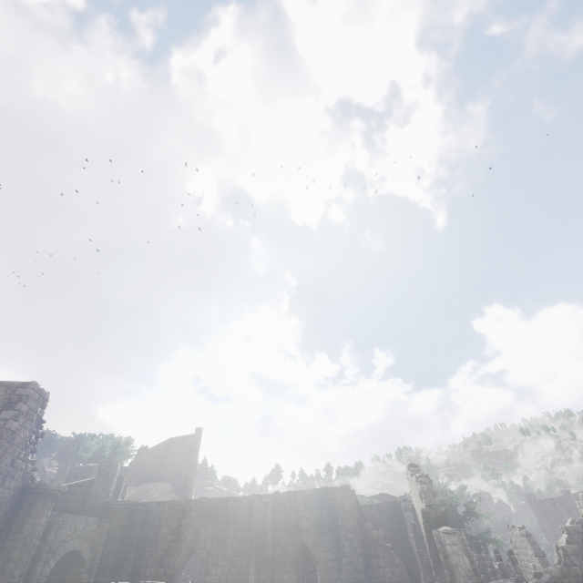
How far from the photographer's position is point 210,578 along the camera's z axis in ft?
59.6

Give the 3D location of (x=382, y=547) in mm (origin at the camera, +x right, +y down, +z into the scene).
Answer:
(5407, 15244, 17391)

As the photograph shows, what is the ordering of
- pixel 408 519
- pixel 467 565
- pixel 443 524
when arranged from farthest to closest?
1. pixel 408 519
2. pixel 443 524
3. pixel 467 565

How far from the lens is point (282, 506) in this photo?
19734 mm

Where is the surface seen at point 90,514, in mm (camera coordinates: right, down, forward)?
(-14201, 15747, 20609)

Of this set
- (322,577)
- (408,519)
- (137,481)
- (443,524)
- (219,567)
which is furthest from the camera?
(137,481)

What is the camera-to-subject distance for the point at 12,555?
46.1 feet

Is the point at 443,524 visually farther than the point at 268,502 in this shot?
No

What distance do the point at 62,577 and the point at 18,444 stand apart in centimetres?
976

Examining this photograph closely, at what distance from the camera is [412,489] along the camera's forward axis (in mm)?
15344

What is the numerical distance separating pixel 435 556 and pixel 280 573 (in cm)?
1097

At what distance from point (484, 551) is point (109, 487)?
33.8m

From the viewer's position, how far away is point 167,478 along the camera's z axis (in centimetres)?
4994

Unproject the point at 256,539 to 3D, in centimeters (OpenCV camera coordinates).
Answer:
(-218, 1543, 1812)

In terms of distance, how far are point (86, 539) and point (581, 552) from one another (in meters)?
28.4

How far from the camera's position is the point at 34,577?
14852mm

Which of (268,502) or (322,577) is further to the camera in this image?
(268,502)

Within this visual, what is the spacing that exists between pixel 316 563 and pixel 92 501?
16.3m

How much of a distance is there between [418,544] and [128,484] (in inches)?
1910

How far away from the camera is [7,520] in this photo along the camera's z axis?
48.5 feet

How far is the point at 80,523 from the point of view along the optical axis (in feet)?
59.0

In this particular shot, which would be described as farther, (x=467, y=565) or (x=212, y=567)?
(x=212, y=567)

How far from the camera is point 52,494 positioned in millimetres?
16031
